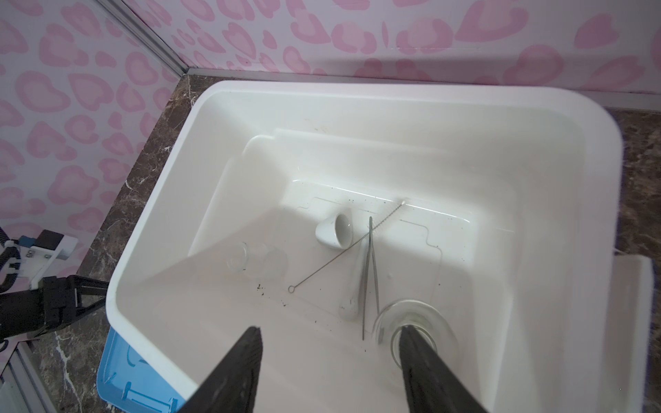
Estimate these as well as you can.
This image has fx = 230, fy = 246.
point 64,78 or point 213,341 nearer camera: point 213,341
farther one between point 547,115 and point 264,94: point 264,94
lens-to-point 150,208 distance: 22.4 cm
